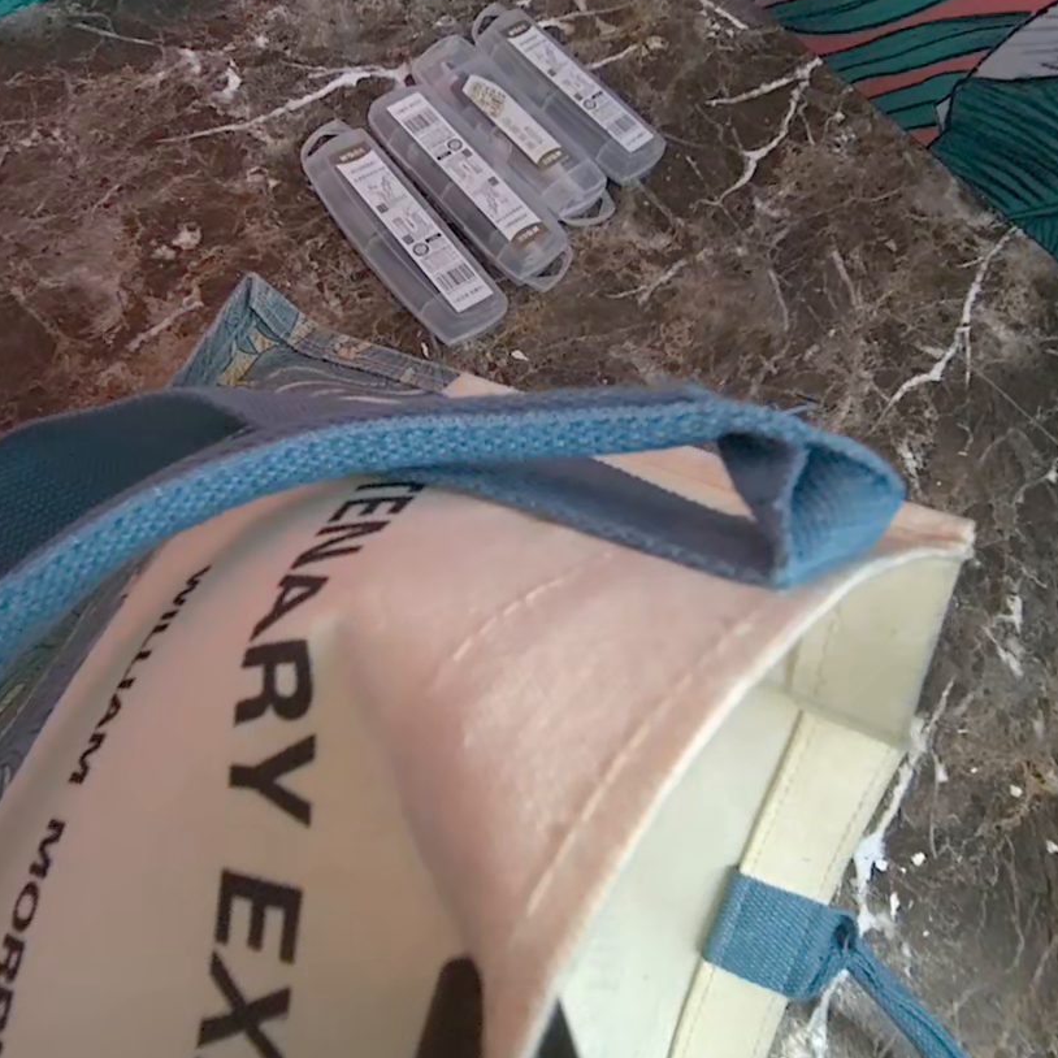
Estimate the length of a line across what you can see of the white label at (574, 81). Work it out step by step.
True size ≈ 10.5 cm
Opposite edges: (520, 32), (646, 145)
Size in the image = √((646 − 520)² + (145 − 32)²) = 169 px
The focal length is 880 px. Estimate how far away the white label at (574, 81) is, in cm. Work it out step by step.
Distance from the camera = focal length × true size ÷ size in the image = 880 × 10.5 ÷ 169 = 54.7 cm
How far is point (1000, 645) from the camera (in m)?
0.452
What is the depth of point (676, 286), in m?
0.509
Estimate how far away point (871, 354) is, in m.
0.522
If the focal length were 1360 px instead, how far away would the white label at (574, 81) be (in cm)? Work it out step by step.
Distance from the camera = focal length × true size ÷ size in the image = 1360 × 10.5 ÷ 169 = 84.5 cm
